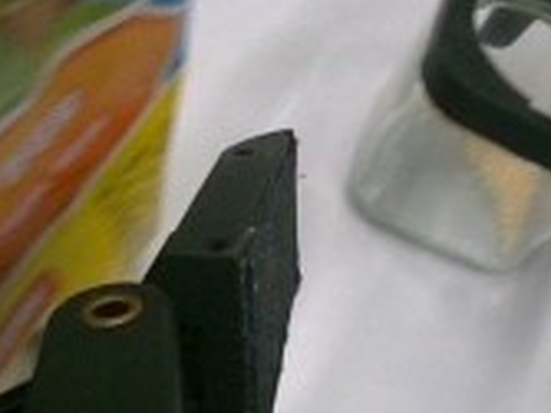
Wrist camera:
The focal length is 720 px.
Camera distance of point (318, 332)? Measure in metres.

0.236

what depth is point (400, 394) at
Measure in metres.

0.233

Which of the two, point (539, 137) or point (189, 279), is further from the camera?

point (539, 137)

